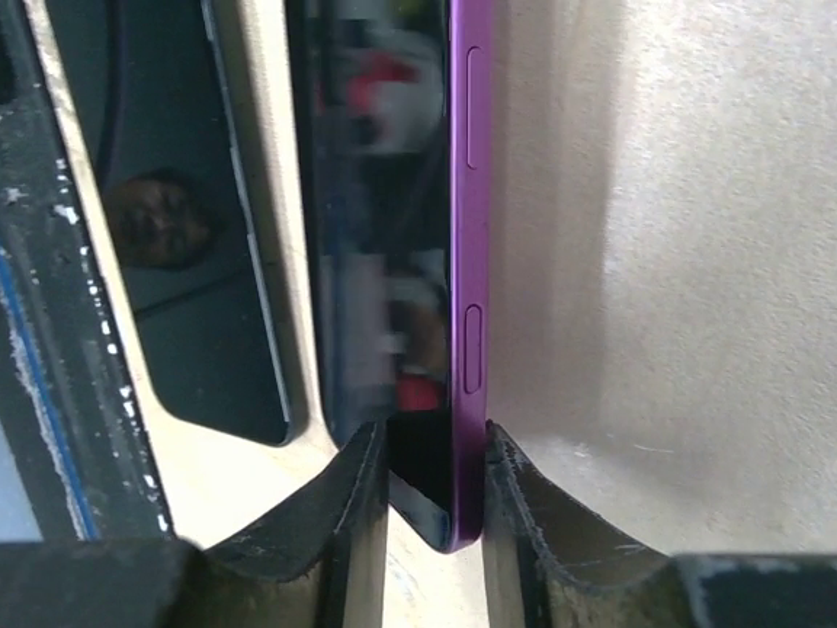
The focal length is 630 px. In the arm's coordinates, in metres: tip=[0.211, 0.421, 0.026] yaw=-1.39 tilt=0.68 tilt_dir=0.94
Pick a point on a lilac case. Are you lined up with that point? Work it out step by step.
Lilac case: at (467, 436)
Where the gripper would land if lowered vertically: (433, 469)
Error right in the image ≈ 0.013 m
Error up in the image ≈ 0.015 m
Image right, in the arm's axes = (cos(yaw), sin(yaw)) = (cos(-1.39), sin(-1.39)) = (0.180, -0.984)
Image up, in the arm's axes = (-sin(yaw), cos(yaw)) = (0.984, 0.180)
Move = error right × image right + error up × image up = 0.013 × (0.180, -0.984) + 0.015 × (0.984, 0.180) = (0.017, -0.010) m
Goal = tip + move = (0.211, 0.421) + (0.017, -0.010) = (0.228, 0.411) m
Distance to move = √(0.017² + (-0.010)²) = 0.01972 m
Lined up (within 0.02 m)? 0.01972 < 0.02, so yes
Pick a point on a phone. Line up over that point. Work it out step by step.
Phone: at (390, 66)
Where the gripper would land if lowered vertically: (433, 469)
Error right in the image ≈ -0.010 m
Error up in the image ≈ 0.086 m
Image right, in the arm's axes = (cos(yaw), sin(yaw)) = (cos(-1.39), sin(-1.39)) = (0.180, -0.984)
Image up, in the arm's axes = (-sin(yaw), cos(yaw)) = (0.984, 0.180)
Move = error right × image right + error up × image up = -0.010 × (0.180, -0.984) + 0.086 × (0.984, 0.180) = (0.083, 0.025) m
Goal = tip + move = (0.211, 0.421) + (0.083, 0.025) = (0.294, 0.446) m
Distance to move = √(0.083² + 0.025²) = 0.087 m
Lined up to begin with (within 0.02 m)? 0.087 ≥ 0.02, so no
